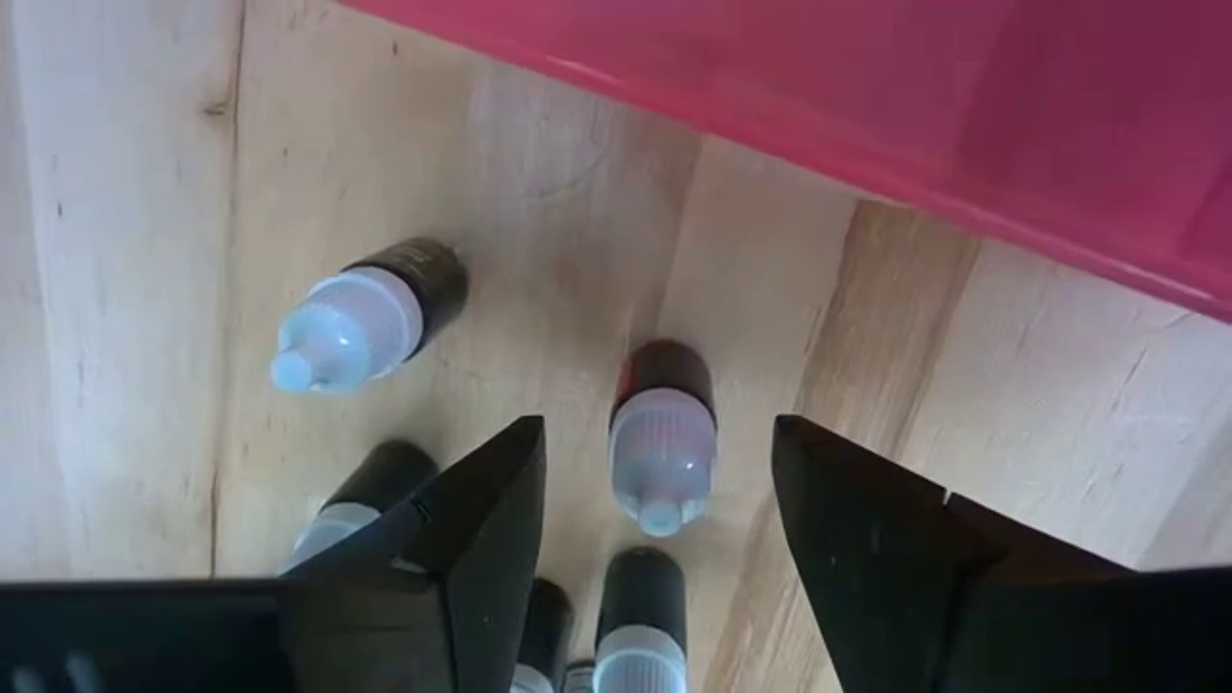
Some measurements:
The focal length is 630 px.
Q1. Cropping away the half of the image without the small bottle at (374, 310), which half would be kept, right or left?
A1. Left.

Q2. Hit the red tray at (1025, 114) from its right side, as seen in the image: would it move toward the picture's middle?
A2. Yes.

